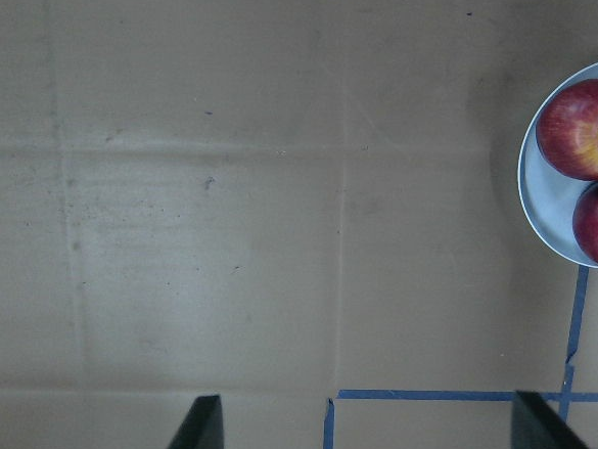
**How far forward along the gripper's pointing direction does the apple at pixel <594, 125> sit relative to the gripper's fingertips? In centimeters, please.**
About 20.7 cm, forward only.

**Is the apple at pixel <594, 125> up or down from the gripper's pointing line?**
You'd move up.

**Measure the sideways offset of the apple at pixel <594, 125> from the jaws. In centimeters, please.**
Something like 18.4 cm to the right.

